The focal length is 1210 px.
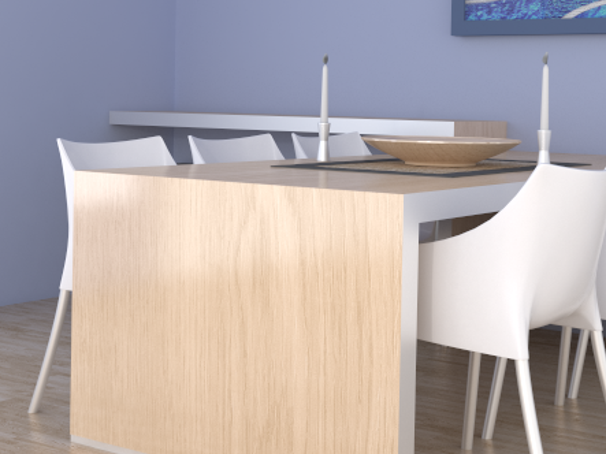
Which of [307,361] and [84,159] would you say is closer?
[307,361]

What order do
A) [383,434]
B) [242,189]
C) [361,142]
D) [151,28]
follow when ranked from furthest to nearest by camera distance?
[151,28], [361,142], [242,189], [383,434]

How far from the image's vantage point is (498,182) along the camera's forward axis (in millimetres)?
3047

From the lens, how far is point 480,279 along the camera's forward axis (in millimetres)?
2698

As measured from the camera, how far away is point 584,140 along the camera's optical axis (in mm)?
4820

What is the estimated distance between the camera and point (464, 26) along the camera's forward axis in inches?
197

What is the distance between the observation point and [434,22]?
5.17 m

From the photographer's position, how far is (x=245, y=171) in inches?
129

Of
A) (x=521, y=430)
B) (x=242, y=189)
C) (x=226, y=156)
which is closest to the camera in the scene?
(x=242, y=189)

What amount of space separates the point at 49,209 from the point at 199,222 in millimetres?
2628

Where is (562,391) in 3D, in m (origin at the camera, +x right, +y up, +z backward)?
(0.79, -0.50, -3.74)

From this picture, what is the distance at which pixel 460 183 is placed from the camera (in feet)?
9.74

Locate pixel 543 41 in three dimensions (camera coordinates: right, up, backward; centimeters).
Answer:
(98, 75, -489)

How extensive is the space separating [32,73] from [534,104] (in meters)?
2.16

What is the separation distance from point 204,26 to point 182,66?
0.24 metres

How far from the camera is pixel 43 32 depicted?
529cm

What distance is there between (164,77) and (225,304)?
323cm

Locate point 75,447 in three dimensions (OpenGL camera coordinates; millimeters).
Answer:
(-590, -571, -3208)

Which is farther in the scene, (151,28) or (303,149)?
(151,28)

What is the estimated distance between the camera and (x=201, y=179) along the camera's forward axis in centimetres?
294

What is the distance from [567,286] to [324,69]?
138 cm

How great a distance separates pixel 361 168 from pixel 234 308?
2.46 ft
